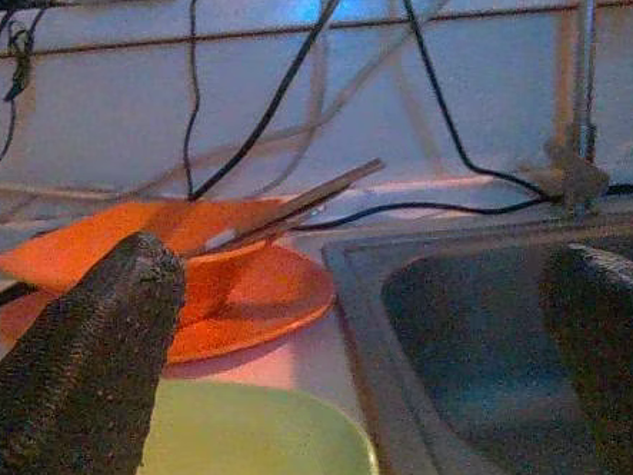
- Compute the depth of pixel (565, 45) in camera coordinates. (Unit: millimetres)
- Roughly 556 mm
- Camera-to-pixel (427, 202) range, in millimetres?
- Roughly 595 mm
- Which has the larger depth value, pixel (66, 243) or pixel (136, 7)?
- Pixel (136, 7)
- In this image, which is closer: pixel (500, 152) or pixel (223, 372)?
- Pixel (223, 372)
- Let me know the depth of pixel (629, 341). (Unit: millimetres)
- Roughly 76 mm
